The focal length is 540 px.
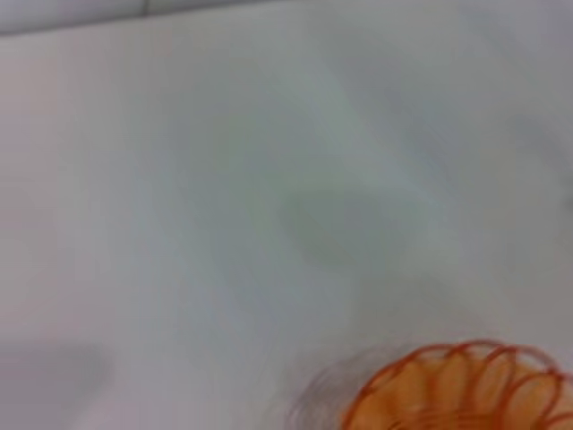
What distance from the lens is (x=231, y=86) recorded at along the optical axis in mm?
417

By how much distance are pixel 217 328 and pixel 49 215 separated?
0.116 m

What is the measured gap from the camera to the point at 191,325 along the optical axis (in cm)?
31.2

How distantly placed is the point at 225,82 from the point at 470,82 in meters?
0.253

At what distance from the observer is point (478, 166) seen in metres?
0.470

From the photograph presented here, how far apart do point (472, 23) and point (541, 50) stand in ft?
0.294

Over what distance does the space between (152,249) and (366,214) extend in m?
0.158

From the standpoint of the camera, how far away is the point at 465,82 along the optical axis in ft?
1.728

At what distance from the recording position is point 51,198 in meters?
0.322

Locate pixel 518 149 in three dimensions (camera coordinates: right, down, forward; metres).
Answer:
(0.217, -0.062, 0.501)

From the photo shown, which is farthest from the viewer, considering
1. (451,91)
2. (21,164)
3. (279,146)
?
(451,91)

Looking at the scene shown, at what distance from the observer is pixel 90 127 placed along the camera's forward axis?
35.5 centimetres

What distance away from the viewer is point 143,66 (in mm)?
397

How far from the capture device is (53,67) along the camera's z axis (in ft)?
1.210

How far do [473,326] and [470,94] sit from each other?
0.796ft

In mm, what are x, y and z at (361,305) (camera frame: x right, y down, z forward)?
(53, 58, 357)

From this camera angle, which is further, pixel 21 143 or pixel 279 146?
pixel 279 146

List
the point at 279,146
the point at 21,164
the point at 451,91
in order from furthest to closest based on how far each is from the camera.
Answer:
the point at 451,91 > the point at 279,146 > the point at 21,164

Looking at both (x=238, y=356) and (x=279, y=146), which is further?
(x=279, y=146)

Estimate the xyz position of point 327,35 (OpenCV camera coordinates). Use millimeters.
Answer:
(42, -163, 490)

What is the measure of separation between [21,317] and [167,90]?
0.617 ft

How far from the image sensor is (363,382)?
33.1cm

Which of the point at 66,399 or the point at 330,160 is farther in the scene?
the point at 330,160
